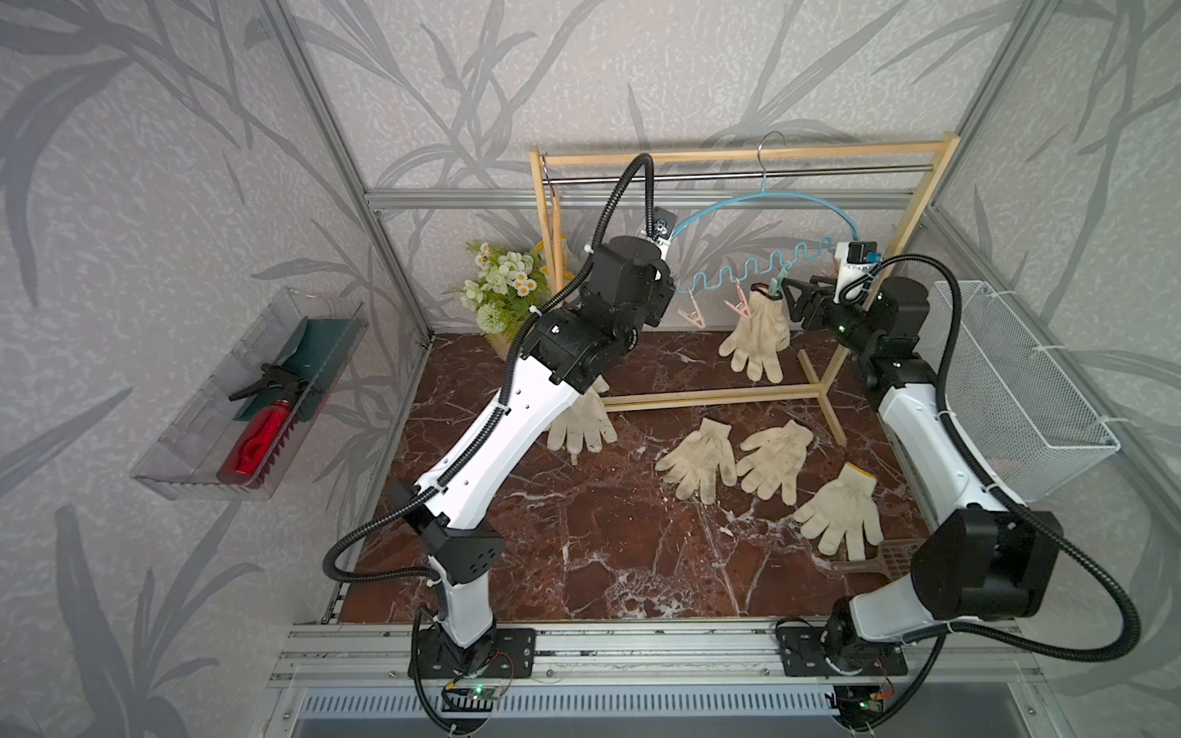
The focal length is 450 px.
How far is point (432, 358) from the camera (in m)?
1.175
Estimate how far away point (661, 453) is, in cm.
99.7
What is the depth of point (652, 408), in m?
1.082
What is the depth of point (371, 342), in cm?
102.4
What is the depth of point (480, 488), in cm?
44.0
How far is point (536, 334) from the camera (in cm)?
47.0
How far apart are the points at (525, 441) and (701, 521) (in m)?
0.553
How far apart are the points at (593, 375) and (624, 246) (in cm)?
13.9
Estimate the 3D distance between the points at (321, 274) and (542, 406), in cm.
68.8
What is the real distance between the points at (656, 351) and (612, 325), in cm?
71.2
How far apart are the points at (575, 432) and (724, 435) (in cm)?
35.7
